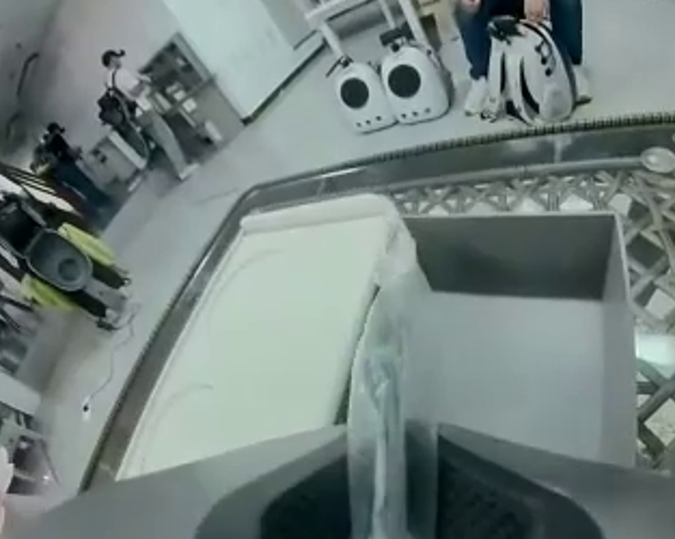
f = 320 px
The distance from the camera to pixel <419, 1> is 109 in.
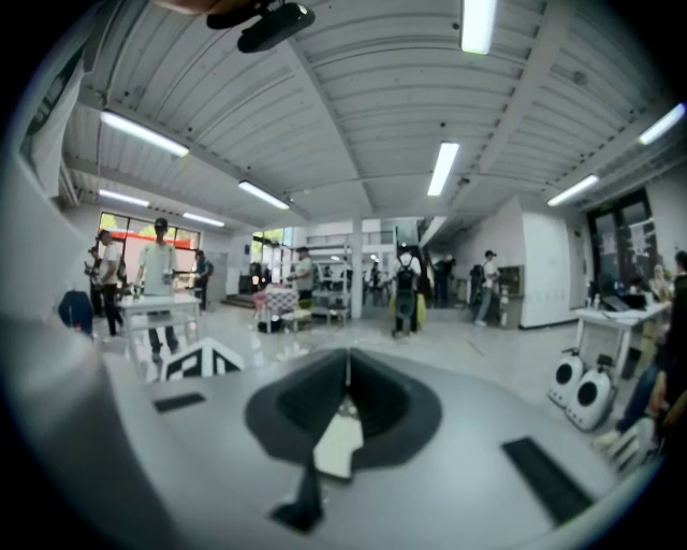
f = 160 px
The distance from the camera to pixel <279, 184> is 111 in.
